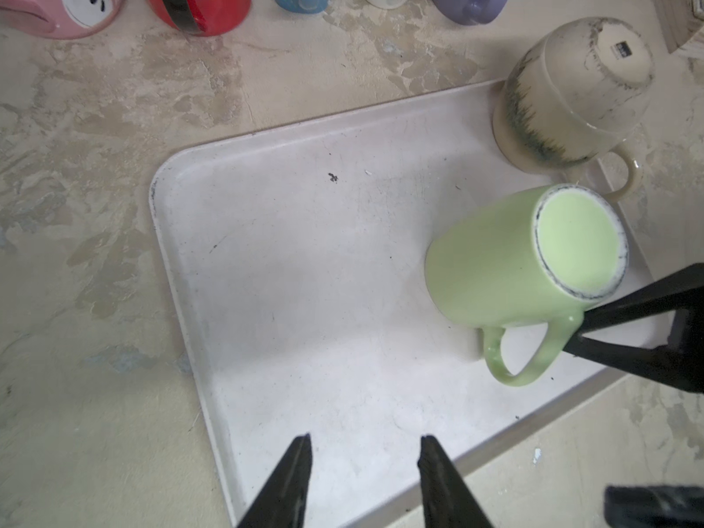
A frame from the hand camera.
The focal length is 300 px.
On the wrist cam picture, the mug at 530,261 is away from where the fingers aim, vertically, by 1.9 cm up.
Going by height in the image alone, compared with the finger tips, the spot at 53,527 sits lower.
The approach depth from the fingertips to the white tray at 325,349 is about 10.0 cm.
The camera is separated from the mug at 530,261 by 14.7 cm.
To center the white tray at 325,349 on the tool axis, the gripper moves 2.7 cm to the left and 6.4 cm down.
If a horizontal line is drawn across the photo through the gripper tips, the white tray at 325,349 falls above it.
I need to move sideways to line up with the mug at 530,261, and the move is 8.4 cm to the right.
